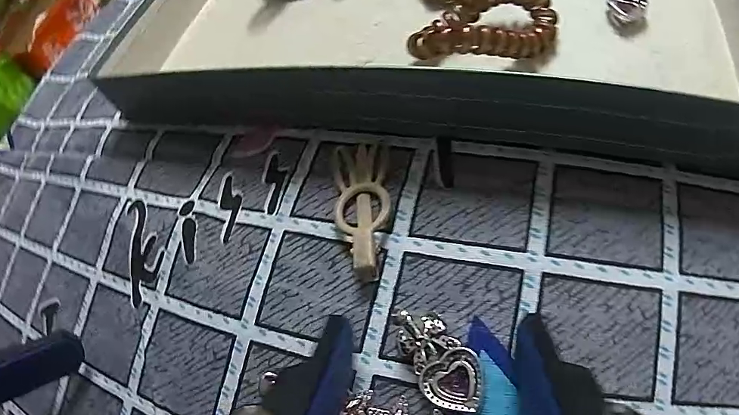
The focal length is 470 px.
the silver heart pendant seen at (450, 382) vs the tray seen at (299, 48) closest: the silver heart pendant
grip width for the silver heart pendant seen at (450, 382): 2 cm
